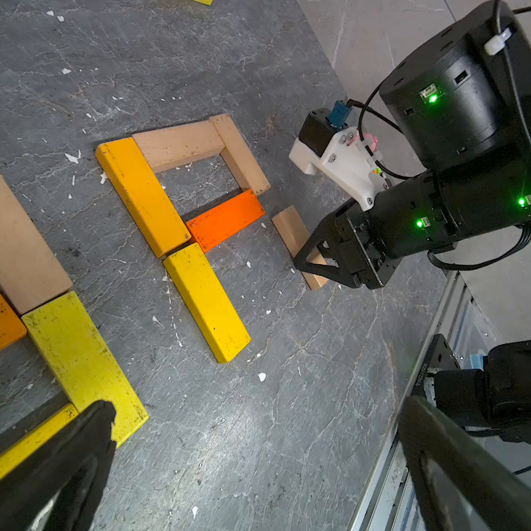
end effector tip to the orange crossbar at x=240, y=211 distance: 0.213 m
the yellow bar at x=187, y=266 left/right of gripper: Left
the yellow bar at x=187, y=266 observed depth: 0.235 m
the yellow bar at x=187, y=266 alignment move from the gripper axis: Left: 0.056 m and down: 0.026 m
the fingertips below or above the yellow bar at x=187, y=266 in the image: Below
